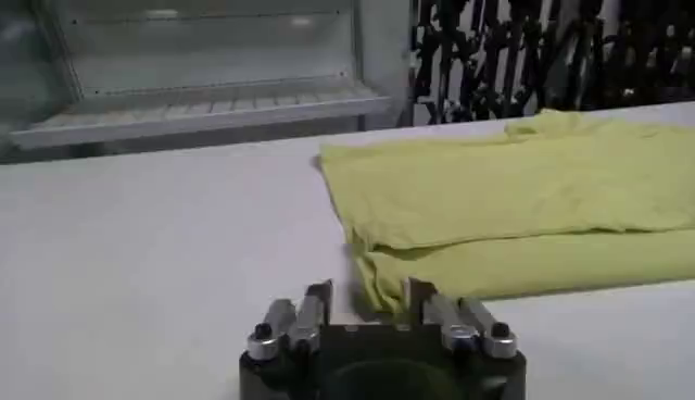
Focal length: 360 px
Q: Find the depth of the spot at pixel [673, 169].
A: About 15.2 inches.
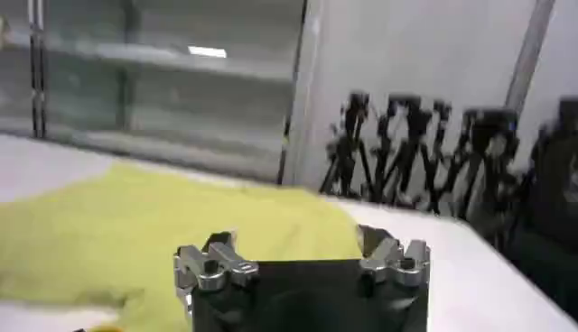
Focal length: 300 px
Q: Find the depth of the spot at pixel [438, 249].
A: About 15.9 inches.
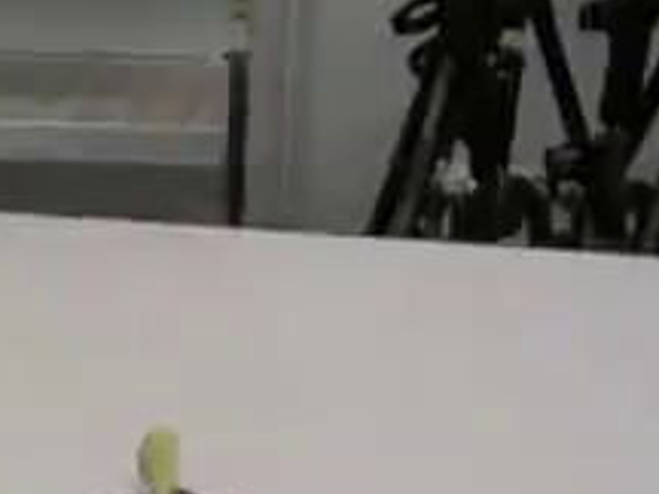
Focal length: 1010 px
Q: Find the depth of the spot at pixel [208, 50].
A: About 54.4 inches.
